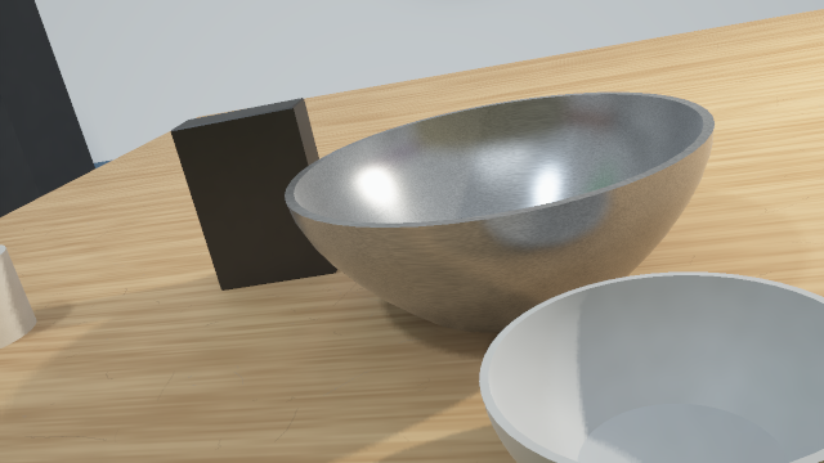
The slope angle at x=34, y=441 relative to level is 0 degrees.
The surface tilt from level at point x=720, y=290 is 82 degrees.
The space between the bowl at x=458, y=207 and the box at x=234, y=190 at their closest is 1.3 centimeters.
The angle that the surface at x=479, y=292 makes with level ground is 55 degrees.
